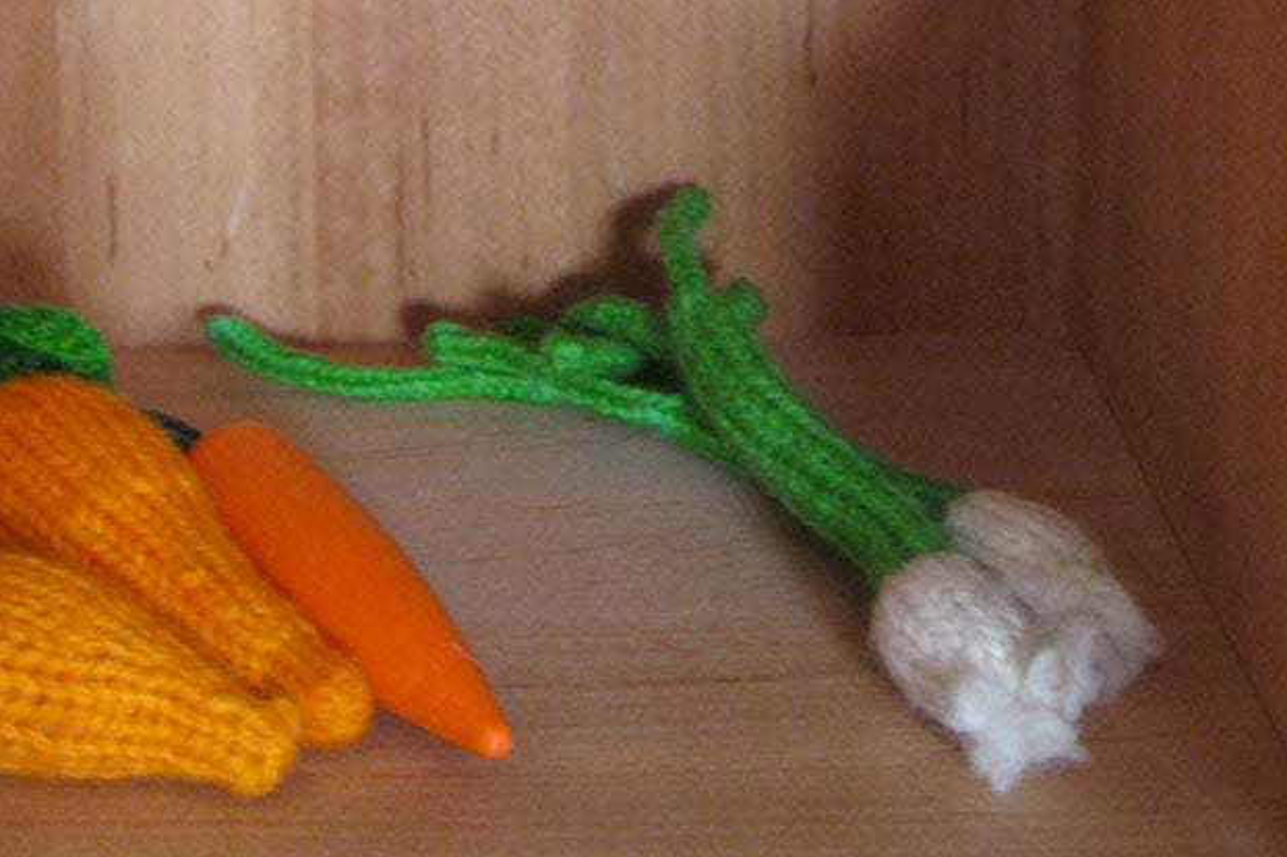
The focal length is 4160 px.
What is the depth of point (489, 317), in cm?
83.6
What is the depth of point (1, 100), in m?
0.822
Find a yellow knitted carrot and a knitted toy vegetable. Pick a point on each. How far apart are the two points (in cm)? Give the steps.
Yellow knitted carrot: pixel (36, 675), depth ≈ 67.3 cm
Knitted toy vegetable: pixel (909, 535), depth ≈ 72.5 cm
Difference in the image plane ≈ 14.6 cm
Depth difference = 72.5 - 67.3 = 5.2 cm
Distance = √(difference in the image plane² + depth difference²) = √(14.6² + 5.2²) = 15.5 cm
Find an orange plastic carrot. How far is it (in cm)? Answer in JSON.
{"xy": [348, 578], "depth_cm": 72.1}
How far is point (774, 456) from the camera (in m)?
0.754
